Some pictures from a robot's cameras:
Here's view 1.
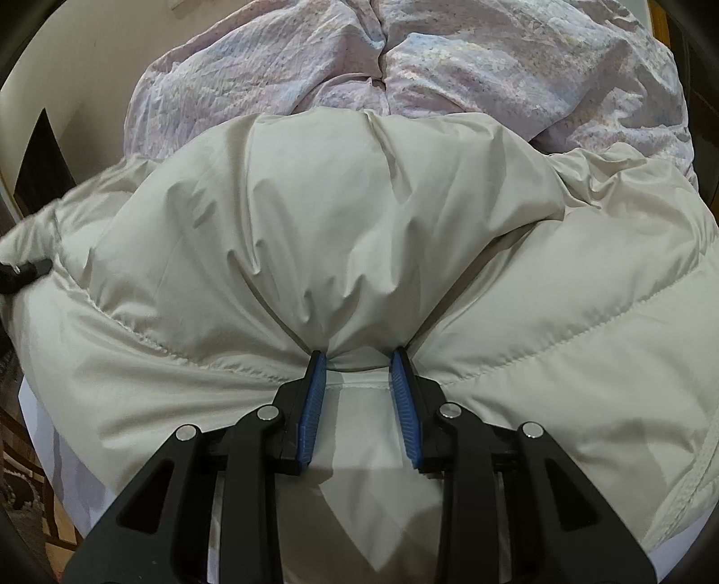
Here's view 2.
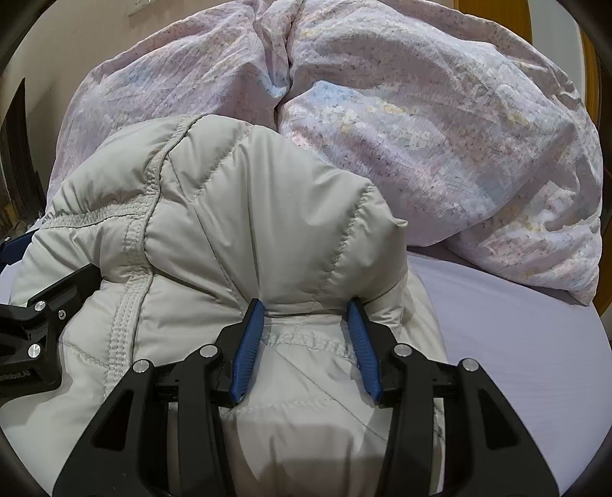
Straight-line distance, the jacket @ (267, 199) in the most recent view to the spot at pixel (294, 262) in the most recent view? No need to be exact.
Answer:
32 mm
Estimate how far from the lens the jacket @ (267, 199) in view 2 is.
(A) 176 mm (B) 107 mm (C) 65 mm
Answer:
(B)
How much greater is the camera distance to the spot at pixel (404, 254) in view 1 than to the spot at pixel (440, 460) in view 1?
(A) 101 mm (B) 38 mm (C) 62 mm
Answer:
(B)
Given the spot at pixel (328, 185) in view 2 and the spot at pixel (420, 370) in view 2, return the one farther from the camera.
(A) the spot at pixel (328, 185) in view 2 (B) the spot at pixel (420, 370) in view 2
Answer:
(A)
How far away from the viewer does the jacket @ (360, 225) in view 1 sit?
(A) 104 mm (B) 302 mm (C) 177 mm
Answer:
(A)
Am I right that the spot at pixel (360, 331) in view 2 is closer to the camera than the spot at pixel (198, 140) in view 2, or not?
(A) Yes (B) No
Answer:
(A)
